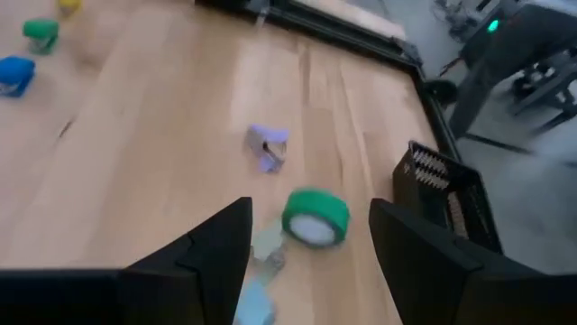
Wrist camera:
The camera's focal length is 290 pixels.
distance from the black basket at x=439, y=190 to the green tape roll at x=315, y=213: 237 mm
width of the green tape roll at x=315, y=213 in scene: 58 mm
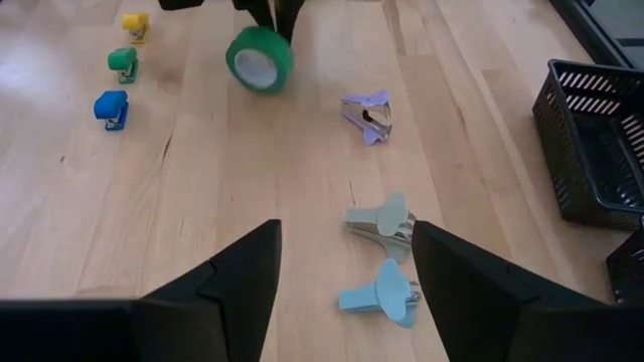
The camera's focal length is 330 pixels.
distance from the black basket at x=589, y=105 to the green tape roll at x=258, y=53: 339 mm
